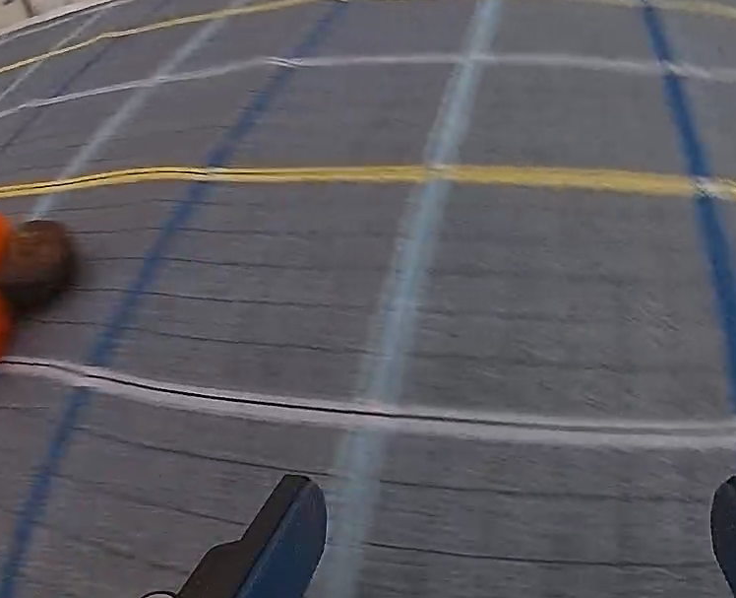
1. How far would I have to move to get from the spot at pixel (358, 476) to the spot at pixel (460, 68) in a straight line, in centimetres? Roughly is fine. Digits only.
22
2. Answer this for the image: the spot at pixel (165, 5) closer to the camera than the spot at pixel (717, 188)? (Y/N)
N.
3. How far off is the spot at pixel (521, 542) from whoever took this picture, in centimetres? Roughly is fine. Digits only.
13
4. Between the spot at pixel (229, 78) and the spot at pixel (358, 476), what's closest to the camera?
spot at pixel (358, 476)
